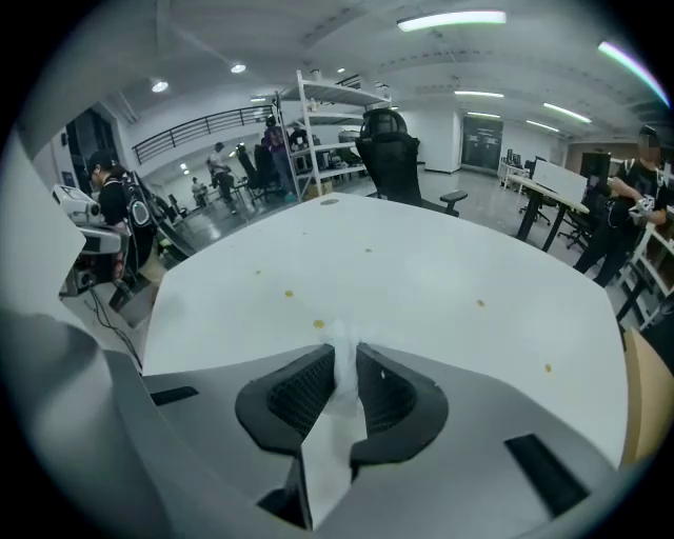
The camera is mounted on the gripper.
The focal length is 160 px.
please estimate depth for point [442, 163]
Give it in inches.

That's 176.0 inches.

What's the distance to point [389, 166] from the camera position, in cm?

76.1 centimetres from the camera.

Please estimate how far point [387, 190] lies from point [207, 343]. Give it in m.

approx 1.048 metres

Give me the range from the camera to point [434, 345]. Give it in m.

The depth is 0.118 metres.

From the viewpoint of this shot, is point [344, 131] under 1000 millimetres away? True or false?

false

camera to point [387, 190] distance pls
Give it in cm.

Depth: 91.3 centimetres.

